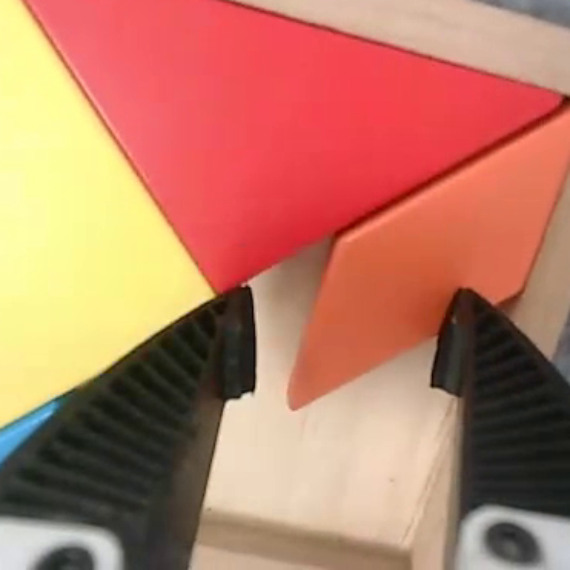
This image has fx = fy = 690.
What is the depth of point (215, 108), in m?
0.114
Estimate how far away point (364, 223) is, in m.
0.120
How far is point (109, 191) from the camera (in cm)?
11.8
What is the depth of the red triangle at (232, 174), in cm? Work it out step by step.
Physical size ~ 4.5 cm
Edge pixels: (205, 273), (277, 16)
Apparent size = sqrt((277 - 205)**2 + (273 - 16)**2) = 267 px
Distance from the camera = focal length * physical size / apparent size = 690 * 4.5 / 267 = 11.6 cm
